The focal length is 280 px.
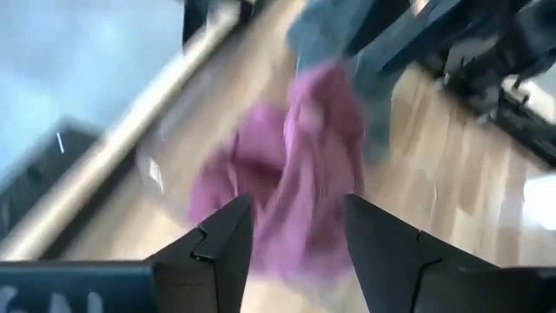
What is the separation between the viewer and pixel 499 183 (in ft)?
1.585

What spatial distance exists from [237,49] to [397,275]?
0.372 meters

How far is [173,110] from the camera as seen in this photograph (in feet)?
1.075

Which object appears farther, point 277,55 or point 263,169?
point 277,55

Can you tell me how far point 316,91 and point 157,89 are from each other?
199 millimetres

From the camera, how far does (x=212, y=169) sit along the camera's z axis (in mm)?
299

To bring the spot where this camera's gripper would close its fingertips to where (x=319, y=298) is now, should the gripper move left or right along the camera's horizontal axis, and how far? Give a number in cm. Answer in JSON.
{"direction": "right", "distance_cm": 3.5}

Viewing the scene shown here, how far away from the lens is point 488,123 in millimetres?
521

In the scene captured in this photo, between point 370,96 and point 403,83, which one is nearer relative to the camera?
point 370,96

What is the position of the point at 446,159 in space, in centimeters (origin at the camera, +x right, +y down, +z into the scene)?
(27.2, 0.0, 45.6)

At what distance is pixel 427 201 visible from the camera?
1.369 ft

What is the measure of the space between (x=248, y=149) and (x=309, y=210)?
0.364ft

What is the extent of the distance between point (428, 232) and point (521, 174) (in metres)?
0.265

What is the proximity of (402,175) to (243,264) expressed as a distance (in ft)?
1.259

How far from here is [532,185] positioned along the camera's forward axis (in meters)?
0.509

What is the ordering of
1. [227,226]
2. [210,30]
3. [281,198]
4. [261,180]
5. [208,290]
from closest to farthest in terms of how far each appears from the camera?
1. [208,290]
2. [227,226]
3. [281,198]
4. [261,180]
5. [210,30]

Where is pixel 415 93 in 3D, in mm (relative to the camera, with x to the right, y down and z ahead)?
(231, -112, 477)

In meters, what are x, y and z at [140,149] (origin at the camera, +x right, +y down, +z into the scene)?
(-0.151, -0.011, 0.303)

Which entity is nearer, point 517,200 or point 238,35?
point 238,35

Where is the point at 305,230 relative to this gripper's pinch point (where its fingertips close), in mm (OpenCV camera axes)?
(10, 39, 120)

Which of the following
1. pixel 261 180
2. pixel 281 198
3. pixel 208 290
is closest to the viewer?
pixel 208 290

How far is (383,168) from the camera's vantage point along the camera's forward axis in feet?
1.336

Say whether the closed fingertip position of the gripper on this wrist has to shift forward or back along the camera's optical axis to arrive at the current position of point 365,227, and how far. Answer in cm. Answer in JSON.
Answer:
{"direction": "back", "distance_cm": 2.3}

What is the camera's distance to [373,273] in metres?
0.082

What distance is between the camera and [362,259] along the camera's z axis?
0.292ft

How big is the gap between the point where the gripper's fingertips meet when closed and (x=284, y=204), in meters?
0.120
